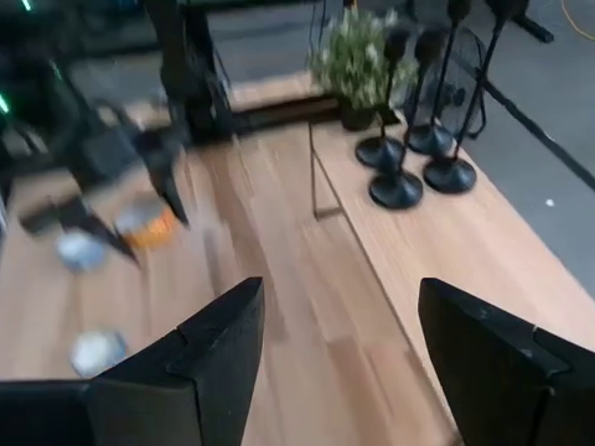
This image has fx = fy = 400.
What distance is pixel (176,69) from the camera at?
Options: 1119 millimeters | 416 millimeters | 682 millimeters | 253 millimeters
682 millimeters
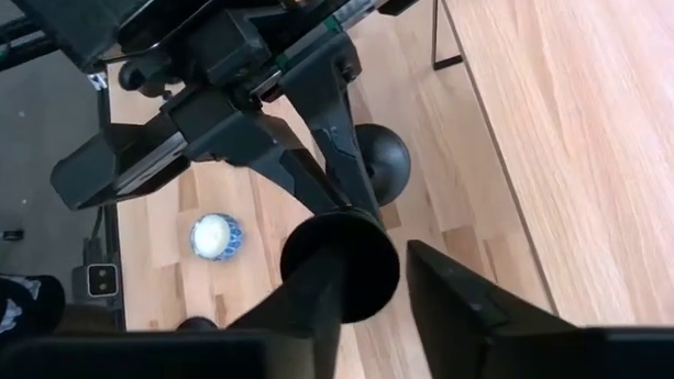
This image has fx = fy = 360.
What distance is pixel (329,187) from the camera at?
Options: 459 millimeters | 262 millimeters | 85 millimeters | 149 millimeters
149 millimeters
